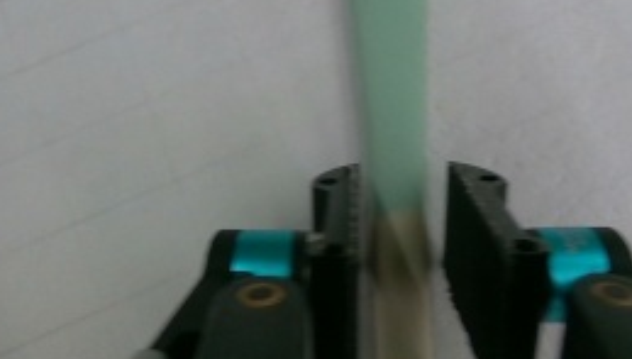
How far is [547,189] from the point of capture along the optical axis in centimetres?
11.0

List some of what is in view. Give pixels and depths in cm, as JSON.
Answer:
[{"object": "mint-handled spatula", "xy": [391, 45], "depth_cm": 12.0}]

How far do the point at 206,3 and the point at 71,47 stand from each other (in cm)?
3.2

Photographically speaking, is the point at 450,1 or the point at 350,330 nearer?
the point at 350,330

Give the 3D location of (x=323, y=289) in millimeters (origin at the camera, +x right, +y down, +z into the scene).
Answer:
(1, 14, 70)

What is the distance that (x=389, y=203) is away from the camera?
9.9 cm

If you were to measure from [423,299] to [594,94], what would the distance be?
62 millimetres

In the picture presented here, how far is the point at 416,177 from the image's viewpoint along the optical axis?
0.327ft

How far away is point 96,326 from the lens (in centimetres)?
11.1

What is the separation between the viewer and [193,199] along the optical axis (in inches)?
4.56

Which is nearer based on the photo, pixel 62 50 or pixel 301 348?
pixel 301 348

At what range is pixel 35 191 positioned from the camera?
119mm

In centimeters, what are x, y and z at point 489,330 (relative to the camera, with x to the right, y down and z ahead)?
(2.5, 2.2, 7.4)

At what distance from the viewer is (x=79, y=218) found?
0.383ft

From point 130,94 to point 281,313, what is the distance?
7.9 cm

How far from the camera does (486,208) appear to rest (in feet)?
0.25

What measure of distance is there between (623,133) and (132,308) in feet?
0.36
